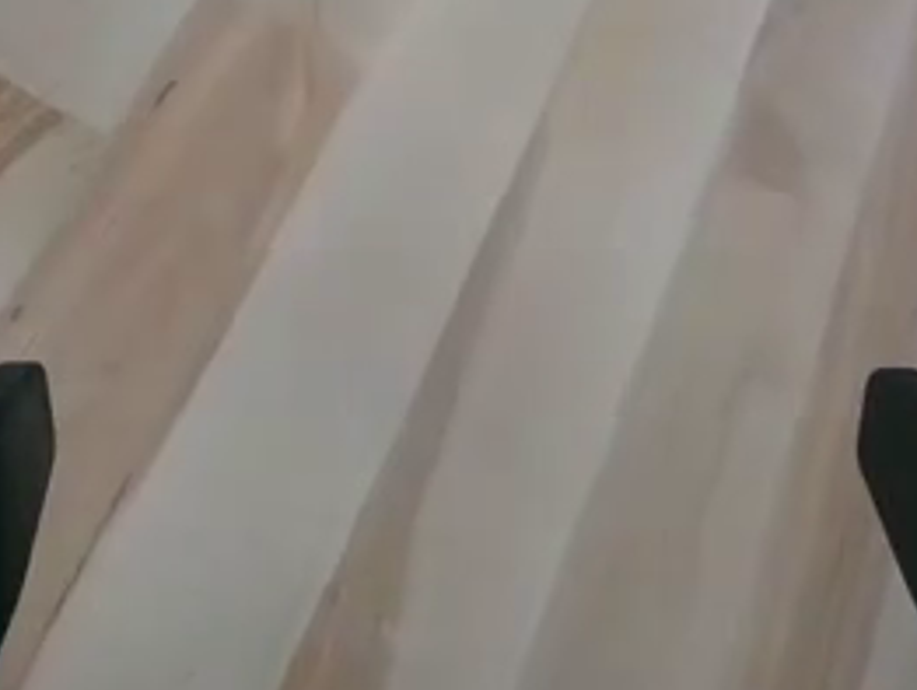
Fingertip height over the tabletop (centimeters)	13.9
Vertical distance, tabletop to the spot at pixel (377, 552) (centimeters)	0.0
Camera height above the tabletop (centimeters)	24.2
